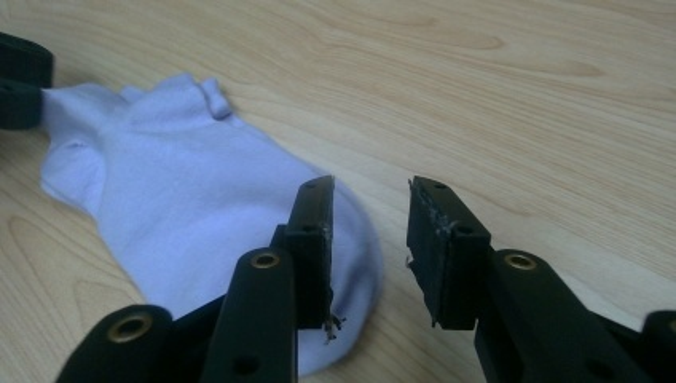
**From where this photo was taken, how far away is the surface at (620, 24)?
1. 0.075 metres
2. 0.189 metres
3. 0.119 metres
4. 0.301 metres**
2.

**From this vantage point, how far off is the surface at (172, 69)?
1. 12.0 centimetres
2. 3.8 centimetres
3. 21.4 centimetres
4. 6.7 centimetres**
3.

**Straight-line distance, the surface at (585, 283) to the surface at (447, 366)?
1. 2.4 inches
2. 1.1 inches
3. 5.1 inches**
1.

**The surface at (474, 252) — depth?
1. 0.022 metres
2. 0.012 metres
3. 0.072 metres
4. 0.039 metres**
3.

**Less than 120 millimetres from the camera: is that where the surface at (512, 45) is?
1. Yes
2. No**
2.

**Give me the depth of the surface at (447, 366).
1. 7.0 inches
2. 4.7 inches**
2.

